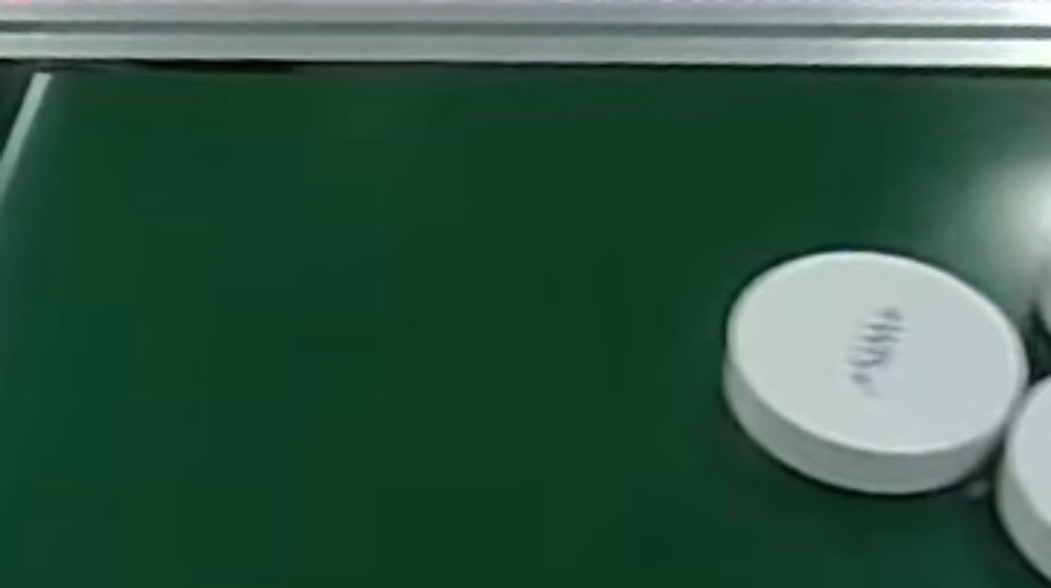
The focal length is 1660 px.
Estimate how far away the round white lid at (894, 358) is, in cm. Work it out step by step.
Edges: (723, 371), (1028, 371)
Actual span ~ 8.6 cm
Apparent span = 1028 - 723 = 305 px
Distance = focal length * actual span / apparent span = 1660 * 8.6 / 305 = 46.8 cm
